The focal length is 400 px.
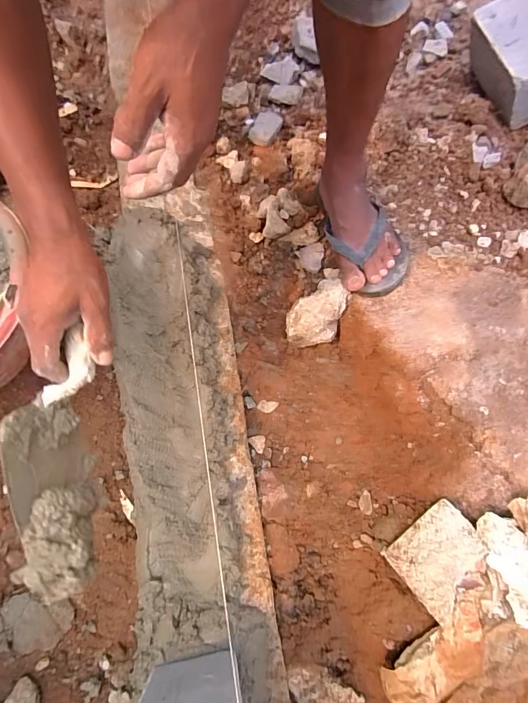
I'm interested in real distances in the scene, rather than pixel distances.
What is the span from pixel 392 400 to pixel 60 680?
1.846 ft

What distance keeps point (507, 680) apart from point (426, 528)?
18.4 cm

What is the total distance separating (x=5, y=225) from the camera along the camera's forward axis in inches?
18.91

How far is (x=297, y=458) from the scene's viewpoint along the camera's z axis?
622mm

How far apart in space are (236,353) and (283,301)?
0.133 metres

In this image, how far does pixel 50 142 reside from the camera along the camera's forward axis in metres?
0.331

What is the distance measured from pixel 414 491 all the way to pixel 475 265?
1.186ft

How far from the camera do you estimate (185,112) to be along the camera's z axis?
11.47 inches

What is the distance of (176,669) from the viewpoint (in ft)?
1.446

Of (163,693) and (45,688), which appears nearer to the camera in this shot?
(163,693)

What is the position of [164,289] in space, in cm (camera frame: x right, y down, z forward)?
(-16.5, -10.3, 66.1)

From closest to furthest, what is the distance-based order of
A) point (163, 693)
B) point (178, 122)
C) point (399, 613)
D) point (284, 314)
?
point (178, 122)
point (163, 693)
point (399, 613)
point (284, 314)

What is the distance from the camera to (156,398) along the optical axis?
603 millimetres

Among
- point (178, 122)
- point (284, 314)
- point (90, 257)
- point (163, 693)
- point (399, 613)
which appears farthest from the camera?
point (284, 314)

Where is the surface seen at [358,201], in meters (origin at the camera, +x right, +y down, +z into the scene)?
(0.147, -0.233, 0.615)

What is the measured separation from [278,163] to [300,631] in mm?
783

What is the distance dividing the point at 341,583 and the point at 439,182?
26.84 inches

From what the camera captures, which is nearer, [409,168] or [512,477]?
[512,477]

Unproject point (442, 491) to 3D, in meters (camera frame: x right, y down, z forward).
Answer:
(0.231, 0.182, 0.515)

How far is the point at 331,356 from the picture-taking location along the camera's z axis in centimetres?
66.0

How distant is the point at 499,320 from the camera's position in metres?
0.570

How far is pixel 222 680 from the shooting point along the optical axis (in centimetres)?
40.3

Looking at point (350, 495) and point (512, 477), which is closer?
point (512, 477)
